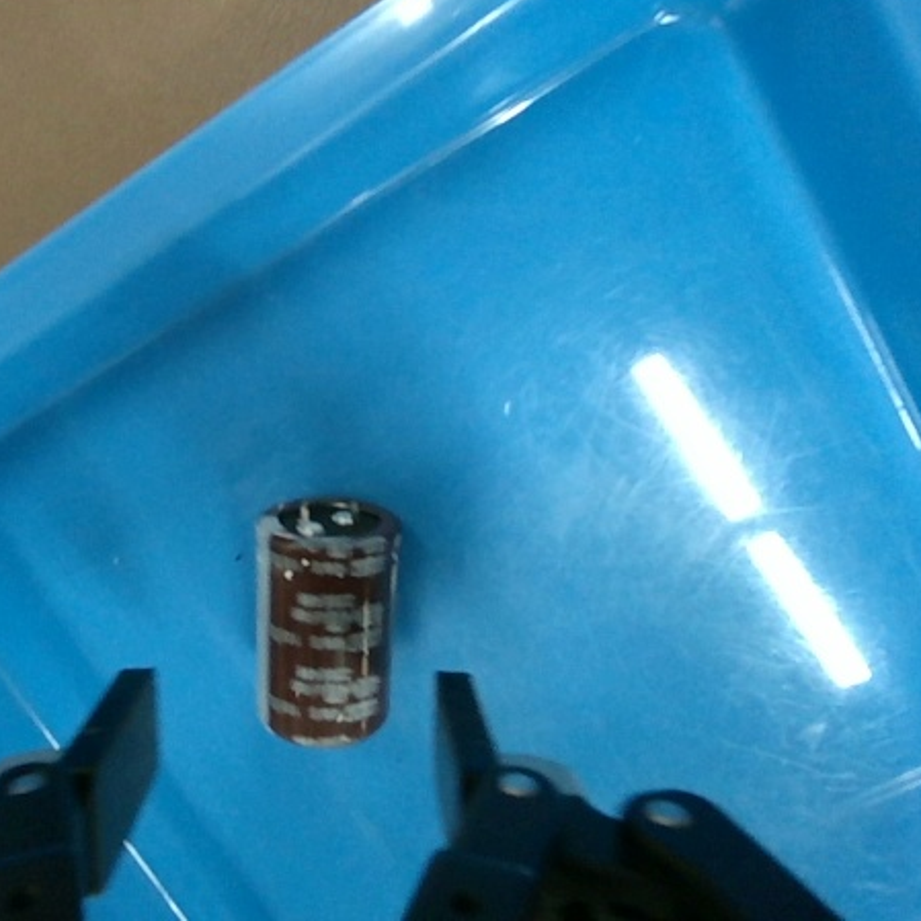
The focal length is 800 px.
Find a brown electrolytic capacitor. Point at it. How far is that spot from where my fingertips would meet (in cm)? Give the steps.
Where the fingertips would meet: at (293, 738), depth ≈ 16.4 cm
Brown electrolytic capacitor: at (331, 620), depth ≈ 15.2 cm
Ahead = object depth - fingertip depth = 15.2 - 16.4 = -1.2 cm
Right of the fingertips ≈ 0.8 cm
Down from the fingertips ≈ -2.7 cm
Straight-line distance = √(ahead² + right² + down²) = √((-1.2)² + 0.8² + (-2.7)²) = 3.1 cm
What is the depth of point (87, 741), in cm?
12.9
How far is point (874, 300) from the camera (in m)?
0.15
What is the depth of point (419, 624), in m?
0.18
